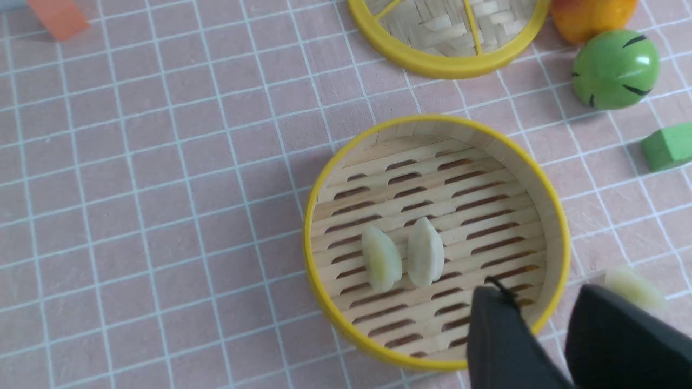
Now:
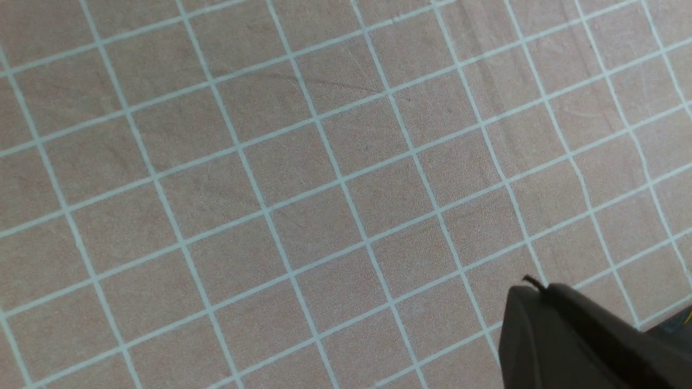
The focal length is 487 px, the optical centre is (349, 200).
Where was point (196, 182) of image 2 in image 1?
out of view
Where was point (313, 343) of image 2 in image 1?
out of view
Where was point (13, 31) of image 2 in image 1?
out of view
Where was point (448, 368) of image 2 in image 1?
out of view
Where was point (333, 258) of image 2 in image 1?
out of view
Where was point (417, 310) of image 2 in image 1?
out of view
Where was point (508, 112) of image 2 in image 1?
out of view
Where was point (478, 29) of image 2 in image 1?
out of view
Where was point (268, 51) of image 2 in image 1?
out of view
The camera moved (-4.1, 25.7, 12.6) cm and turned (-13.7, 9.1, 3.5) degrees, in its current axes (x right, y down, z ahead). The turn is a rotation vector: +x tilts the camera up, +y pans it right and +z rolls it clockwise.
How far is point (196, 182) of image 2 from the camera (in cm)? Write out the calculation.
Same point in image 1: out of view, so can't triangulate
Depth by eye ≈ 28.2 cm
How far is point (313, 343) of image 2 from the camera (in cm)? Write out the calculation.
Same point in image 1: out of view, so can't triangulate
Depth by eye ≈ 28.7 cm
